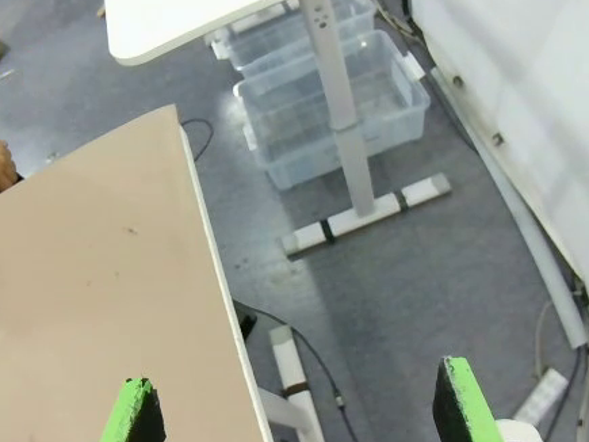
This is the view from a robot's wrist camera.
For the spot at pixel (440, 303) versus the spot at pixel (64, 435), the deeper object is the spot at pixel (440, 303).
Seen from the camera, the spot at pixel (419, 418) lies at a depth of 1.18 metres.
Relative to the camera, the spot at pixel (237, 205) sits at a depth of 1.62 metres.
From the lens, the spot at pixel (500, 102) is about 1.36 metres away.
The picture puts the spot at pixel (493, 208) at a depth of 1.42 metres.
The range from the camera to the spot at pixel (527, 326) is 1.22 metres.
